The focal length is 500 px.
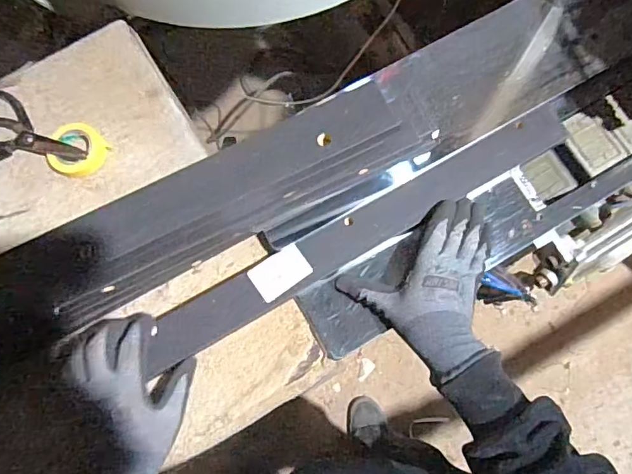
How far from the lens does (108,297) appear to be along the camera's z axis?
515 mm

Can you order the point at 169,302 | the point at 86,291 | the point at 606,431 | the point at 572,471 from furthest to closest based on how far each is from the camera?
the point at 606,431, the point at 169,302, the point at 86,291, the point at 572,471

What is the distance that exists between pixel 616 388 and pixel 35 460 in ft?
4.943

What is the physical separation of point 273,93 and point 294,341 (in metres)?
1.245

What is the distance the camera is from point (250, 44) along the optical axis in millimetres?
1657

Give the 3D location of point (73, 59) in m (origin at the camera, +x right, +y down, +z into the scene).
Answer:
(-0.307, -0.226, 0.665)

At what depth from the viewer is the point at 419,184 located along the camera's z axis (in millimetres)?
560

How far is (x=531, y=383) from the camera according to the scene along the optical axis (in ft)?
4.799

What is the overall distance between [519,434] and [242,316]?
0.960ft

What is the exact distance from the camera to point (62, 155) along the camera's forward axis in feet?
1.996

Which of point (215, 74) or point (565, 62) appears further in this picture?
point (215, 74)

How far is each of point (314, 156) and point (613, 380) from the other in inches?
56.96

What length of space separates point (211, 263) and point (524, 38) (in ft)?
1.523

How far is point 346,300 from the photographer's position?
55.6 cm

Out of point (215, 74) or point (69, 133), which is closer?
point (69, 133)

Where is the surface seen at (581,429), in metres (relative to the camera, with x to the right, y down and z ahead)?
(0.769, 0.559, 1.410)

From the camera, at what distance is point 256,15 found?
2.304ft

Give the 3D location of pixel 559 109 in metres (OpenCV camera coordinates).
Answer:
(0.292, -0.153, 0.584)

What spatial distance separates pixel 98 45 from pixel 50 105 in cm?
9.9

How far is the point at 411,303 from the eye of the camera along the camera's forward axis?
1.650ft

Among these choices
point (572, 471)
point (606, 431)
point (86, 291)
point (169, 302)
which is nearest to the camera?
point (572, 471)

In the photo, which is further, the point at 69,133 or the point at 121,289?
the point at 69,133

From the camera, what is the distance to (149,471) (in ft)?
1.553
